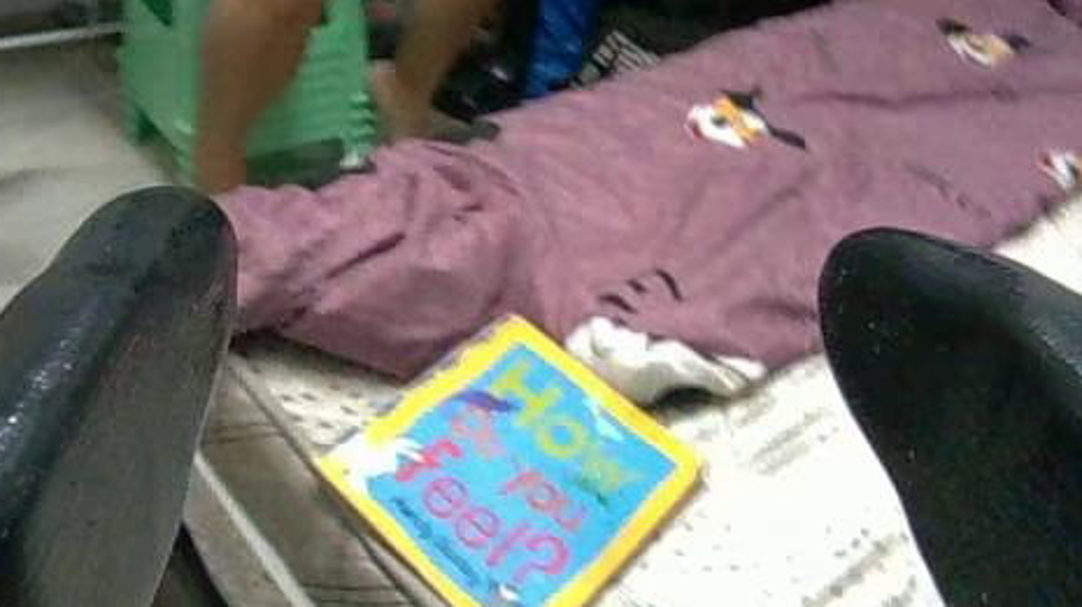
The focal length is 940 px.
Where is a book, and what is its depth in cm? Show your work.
Pixel: (513, 475)
Endpoints: (421, 381), (616, 571)
Size in the image = √((616 - 421)² + (571 - 381)²) = 272 px
Real size ≈ 16.6 cm
Depth = focal length × real size / size in the image = 940 × 16.6 / 272 = 57.4 cm
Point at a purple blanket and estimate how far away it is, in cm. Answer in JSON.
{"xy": [668, 201], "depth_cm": 83.8}
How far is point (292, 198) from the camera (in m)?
0.721
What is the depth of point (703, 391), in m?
0.663
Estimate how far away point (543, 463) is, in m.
0.576
